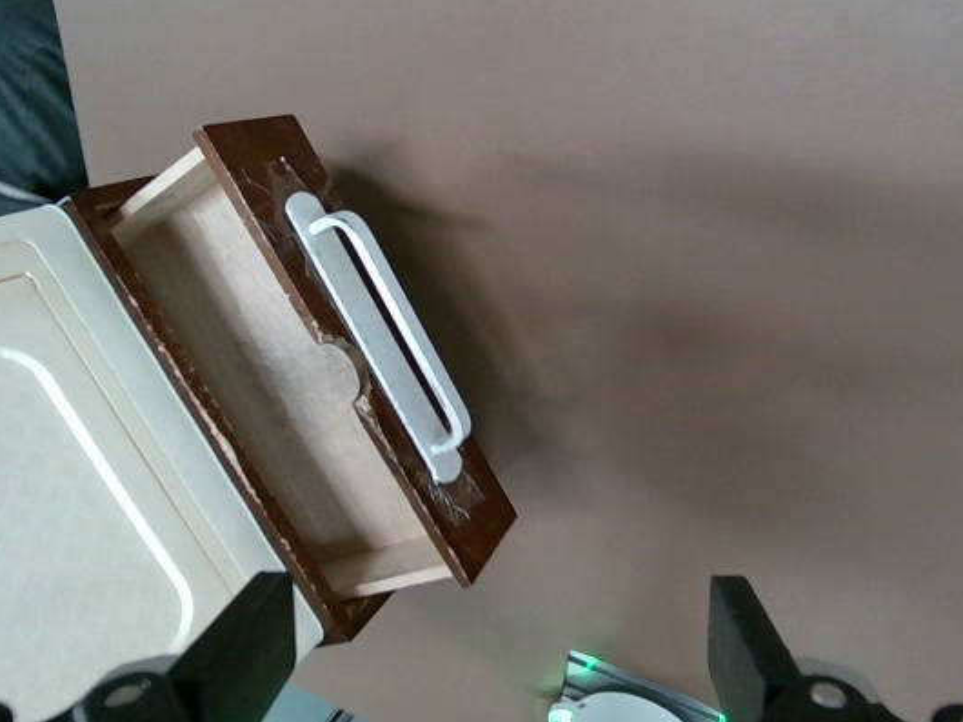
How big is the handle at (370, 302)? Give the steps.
Real size ≈ 20.1 cm
Opposite edges: (313, 196), (460, 469)
Size in the image = √((460 − 313)² + (469 − 196)²) = 310 px
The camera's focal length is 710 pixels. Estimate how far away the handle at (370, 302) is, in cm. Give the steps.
Distance = focal length × real size ÷ size in the image = 710 × 20.1 ÷ 310 = 46.0 cm
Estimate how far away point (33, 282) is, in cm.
41.4
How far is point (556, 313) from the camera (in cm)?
58.0
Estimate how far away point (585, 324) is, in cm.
57.3
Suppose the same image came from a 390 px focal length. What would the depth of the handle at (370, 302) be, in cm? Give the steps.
Distance = focal length × real size ÷ size in the image = 390 × 20.1 ÷ 310 = 25.3 cm
